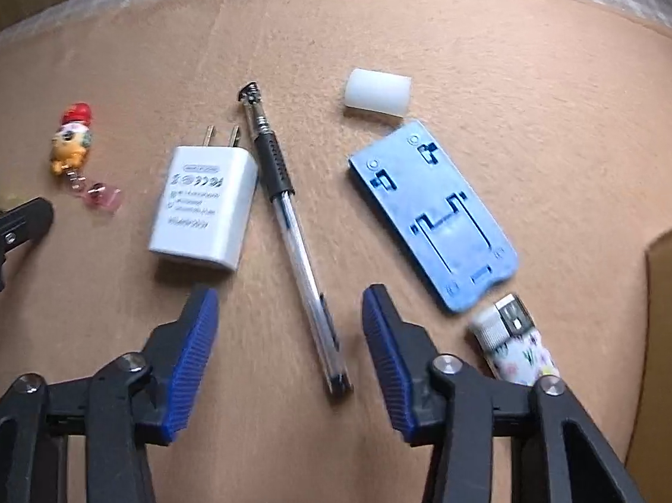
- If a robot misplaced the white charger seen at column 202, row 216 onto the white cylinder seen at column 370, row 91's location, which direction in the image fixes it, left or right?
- Left.
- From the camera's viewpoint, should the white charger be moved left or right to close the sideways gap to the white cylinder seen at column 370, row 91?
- Right.
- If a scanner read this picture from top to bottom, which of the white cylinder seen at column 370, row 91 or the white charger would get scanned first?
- The white cylinder.
